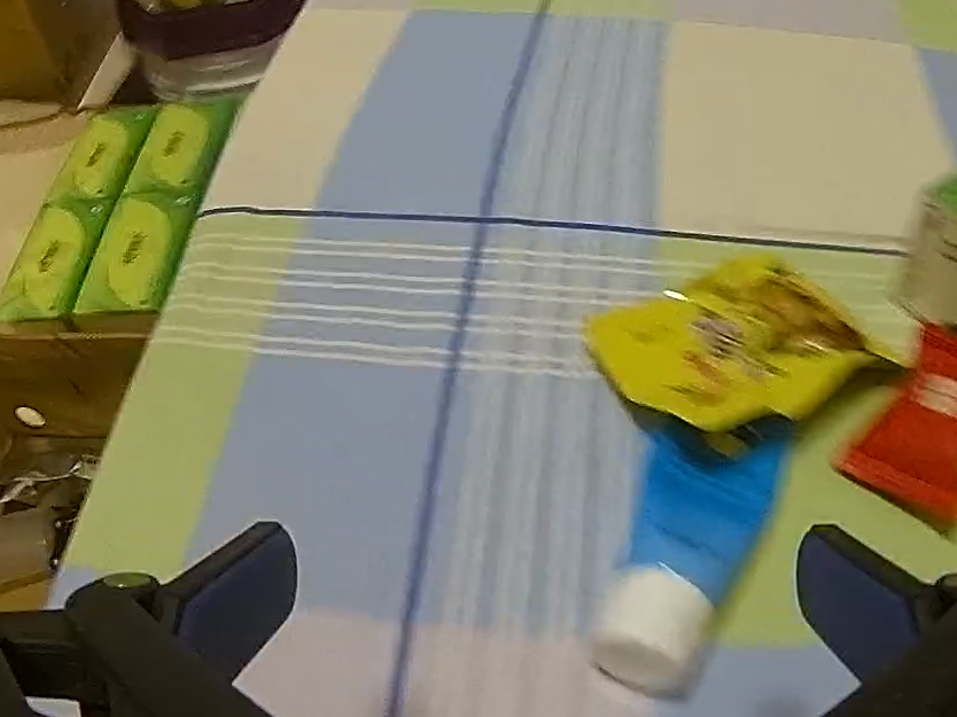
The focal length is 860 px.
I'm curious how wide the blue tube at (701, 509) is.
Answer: It's about 3.2 centimeters across.
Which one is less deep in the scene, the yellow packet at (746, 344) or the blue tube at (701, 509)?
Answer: The blue tube, I think.
